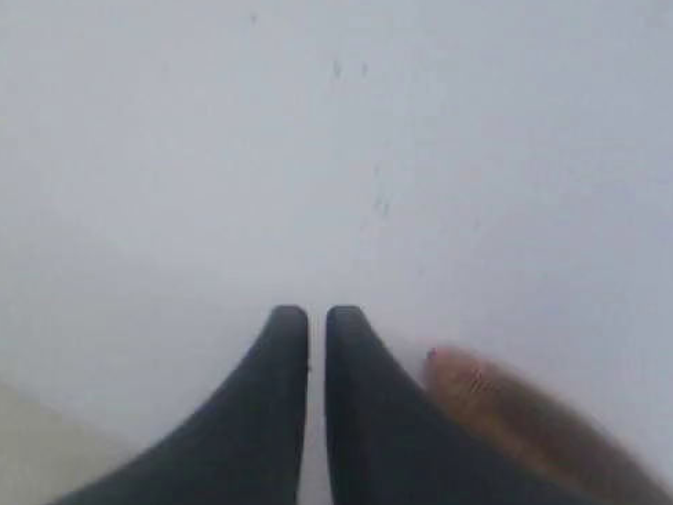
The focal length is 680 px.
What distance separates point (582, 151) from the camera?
684 millimetres

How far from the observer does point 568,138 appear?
68.1cm

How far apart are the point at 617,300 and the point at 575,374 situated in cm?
8.8

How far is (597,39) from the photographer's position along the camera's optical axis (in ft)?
2.18

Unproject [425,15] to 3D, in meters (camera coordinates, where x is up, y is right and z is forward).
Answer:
(0.233, 0.088, 0.657)

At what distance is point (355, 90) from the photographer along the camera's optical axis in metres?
0.67

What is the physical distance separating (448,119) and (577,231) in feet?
0.57

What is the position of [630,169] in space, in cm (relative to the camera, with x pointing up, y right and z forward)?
(8.5, 29.6, 68.8)

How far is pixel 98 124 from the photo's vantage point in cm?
66.8

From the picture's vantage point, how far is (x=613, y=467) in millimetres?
728

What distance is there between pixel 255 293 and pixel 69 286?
188 mm

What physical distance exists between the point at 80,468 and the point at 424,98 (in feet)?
1.54

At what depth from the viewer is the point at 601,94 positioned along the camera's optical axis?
67.4cm

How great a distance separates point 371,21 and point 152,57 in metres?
0.22

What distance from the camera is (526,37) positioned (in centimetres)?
66.3

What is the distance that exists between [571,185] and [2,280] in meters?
0.58

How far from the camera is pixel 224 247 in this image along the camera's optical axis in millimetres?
693

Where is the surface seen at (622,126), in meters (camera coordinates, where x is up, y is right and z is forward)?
(0.127, 0.286, 0.680)
